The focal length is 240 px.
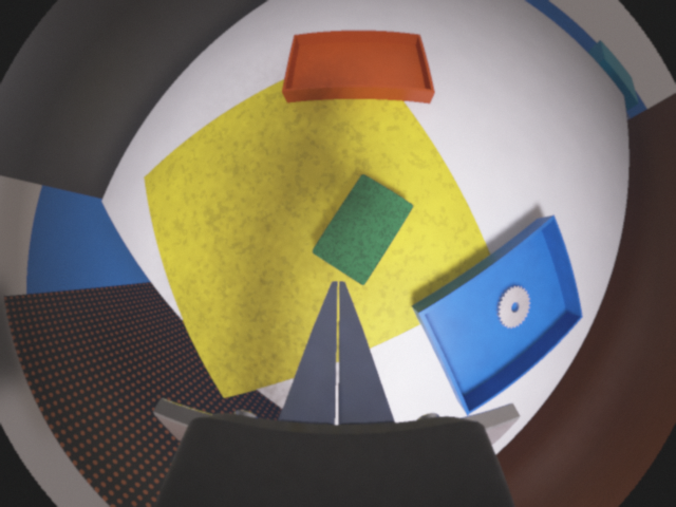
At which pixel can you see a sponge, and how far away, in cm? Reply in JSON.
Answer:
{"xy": [362, 229], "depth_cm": 22.7}

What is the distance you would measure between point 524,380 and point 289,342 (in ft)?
1.135

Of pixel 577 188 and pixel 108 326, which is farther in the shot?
pixel 108 326

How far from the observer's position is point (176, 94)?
294mm

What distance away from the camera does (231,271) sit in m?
0.271

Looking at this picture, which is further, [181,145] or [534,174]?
[181,145]

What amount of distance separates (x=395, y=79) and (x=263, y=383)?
44.6cm

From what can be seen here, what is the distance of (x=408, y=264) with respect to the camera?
25.3 cm

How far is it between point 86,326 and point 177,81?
56.1cm

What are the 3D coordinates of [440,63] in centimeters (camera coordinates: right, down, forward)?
(15.9, -29.2, 25.4)

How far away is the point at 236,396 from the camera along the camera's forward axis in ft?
1.649

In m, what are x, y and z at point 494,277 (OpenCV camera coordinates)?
(0.190, 0.029, 0.240)

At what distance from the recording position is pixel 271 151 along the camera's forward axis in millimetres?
269

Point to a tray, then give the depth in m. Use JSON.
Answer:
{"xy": [477, 326], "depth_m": 0.241}

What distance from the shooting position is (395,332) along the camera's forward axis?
0.253 m

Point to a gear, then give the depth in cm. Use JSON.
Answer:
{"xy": [508, 301], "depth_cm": 23.1}

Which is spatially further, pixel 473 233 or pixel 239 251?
pixel 239 251

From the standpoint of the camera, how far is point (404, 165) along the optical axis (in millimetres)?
255

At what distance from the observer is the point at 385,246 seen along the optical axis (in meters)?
0.225

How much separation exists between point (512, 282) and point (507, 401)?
188mm
